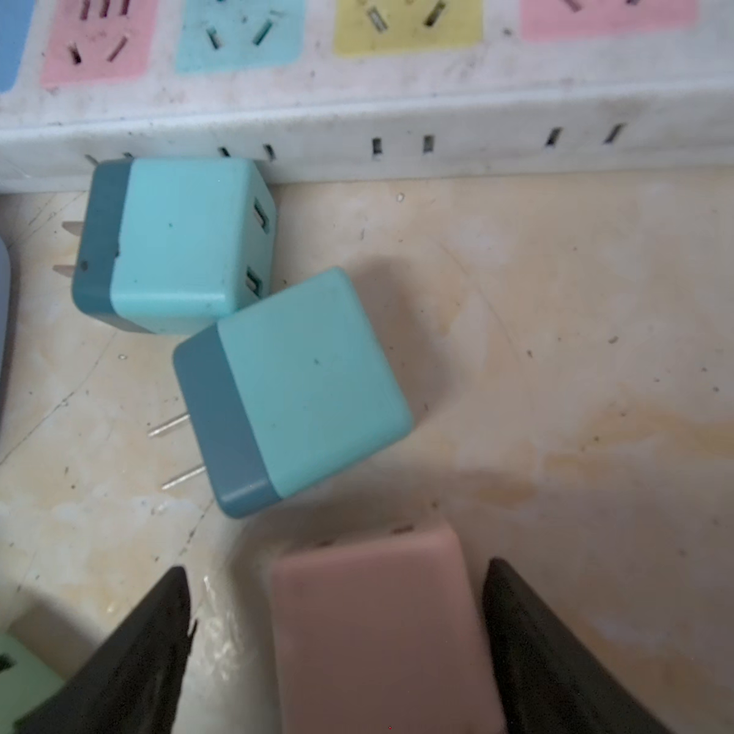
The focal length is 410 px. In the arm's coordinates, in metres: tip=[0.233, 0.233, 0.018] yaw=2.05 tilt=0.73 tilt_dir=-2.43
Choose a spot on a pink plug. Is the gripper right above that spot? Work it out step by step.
Pink plug: pixel (371, 635)
Where the gripper would land: (326, 592)
Offset right in the picture ≈ 0.012 m
Offset up in the picture ≈ -0.002 m
Picture right, in the arm's axes = (cos(yaw), sin(yaw)) = (cos(2.05), sin(2.05)) = (-0.461, 0.887)
Picture up, in the arm's axes = (-sin(yaw), cos(yaw)) = (-0.887, -0.461)
Move = offset right · picture right + offset up · picture up = 0.012 · (-0.461, 0.887) + (-0.002) · (-0.887, -0.461) = (-0.004, 0.012) m
Goal = tip + move = (0.233, 0.233) + (-0.004, 0.012) = (0.229, 0.245) m
Length of the move = √((-0.004)² + 0.012²) = 0.013 m
Lined up (within 0.02 m)? 0.013 < 0.02, so yes
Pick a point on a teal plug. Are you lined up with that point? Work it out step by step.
Teal plug: pixel (295, 387)
Where the gripper would land: (326, 592)
Offset right in the picture ≈ -0.003 m
Offset up in the picture ≈ 0.041 m
Picture right, in the arm's axes = (cos(yaw), sin(yaw)) = (cos(2.05), sin(2.05)) = (-0.461, 0.887)
Picture up, in the arm's axes = (-sin(yaw), cos(yaw)) = (-0.887, -0.461)
Move = offset right · picture right + offset up · picture up = -0.003 · (-0.461, 0.887) + 0.041 · (-0.887, -0.461) = (-0.035, -0.022) m
Goal = tip + move = (0.233, 0.233) + (-0.035, -0.022) = (0.198, 0.211) m
Length of the move = √((-0.035)² + (-0.022)²) = 0.041 m
Lined up (within 0.02 m)? 0.041 ≥ 0.02, so no
